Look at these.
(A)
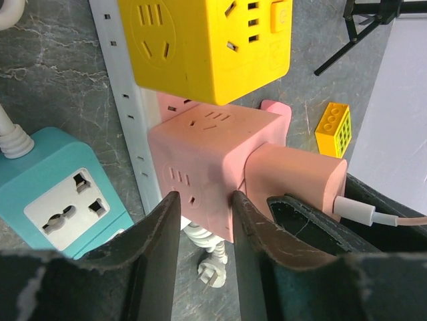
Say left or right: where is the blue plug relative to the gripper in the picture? left
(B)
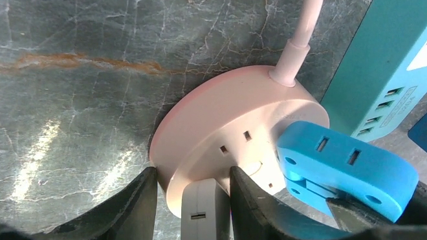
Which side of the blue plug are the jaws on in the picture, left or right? left
